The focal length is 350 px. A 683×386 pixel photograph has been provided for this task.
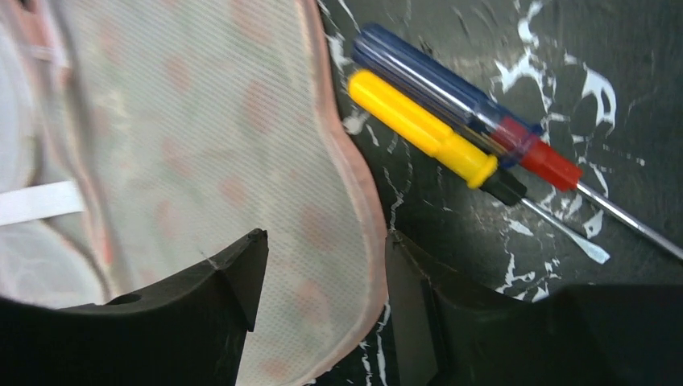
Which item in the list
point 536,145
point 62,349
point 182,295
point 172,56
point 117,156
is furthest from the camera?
point 117,156

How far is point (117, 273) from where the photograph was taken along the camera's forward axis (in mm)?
253

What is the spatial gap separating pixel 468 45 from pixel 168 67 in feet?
0.576

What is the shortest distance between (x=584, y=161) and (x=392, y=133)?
0.304 ft

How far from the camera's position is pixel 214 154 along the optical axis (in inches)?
8.45

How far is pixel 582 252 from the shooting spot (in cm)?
17.3

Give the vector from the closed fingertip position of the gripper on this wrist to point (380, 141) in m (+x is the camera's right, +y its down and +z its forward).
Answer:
(0.029, -0.048, 0.040)

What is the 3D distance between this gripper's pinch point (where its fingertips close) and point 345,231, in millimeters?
53

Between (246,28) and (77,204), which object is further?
(77,204)

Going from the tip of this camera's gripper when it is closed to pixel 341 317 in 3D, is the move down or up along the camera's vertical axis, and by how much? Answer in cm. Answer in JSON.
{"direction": "down", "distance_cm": 5.6}

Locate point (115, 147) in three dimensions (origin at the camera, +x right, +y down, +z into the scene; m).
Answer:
(-0.156, -0.034, 0.238)

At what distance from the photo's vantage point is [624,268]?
169 millimetres

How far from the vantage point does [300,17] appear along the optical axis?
0.185 metres

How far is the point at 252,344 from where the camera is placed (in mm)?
221

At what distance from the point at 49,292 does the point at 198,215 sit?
164 mm

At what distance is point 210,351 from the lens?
8.0cm

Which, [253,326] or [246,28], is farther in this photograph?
[246,28]

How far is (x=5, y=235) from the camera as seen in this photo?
0.263m

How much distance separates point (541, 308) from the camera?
3.9 cm

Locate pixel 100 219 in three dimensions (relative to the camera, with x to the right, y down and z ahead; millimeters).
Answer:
(-167, 16, 239)

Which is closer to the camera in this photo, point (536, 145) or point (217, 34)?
point (536, 145)

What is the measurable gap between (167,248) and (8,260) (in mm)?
152

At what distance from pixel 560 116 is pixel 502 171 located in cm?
3.9

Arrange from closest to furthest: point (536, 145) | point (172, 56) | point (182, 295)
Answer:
point (182, 295) → point (536, 145) → point (172, 56)

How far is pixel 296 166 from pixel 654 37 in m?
0.176

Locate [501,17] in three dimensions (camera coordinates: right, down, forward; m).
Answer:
(0.075, -0.085, 0.163)

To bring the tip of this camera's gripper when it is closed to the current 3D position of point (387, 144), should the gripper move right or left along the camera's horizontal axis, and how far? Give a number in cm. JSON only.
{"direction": "right", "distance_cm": 3.2}
